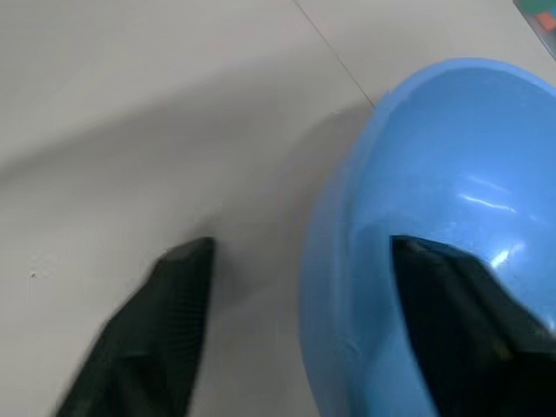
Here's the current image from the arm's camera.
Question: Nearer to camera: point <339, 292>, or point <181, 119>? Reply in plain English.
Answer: That's point <339, 292>.

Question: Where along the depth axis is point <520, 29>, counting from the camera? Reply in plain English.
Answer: Around 24.4 centimetres.

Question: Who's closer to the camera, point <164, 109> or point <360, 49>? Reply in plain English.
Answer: Point <164, 109> is the nearer one.

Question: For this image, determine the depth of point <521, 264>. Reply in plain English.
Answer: It's 14.5 centimetres away.

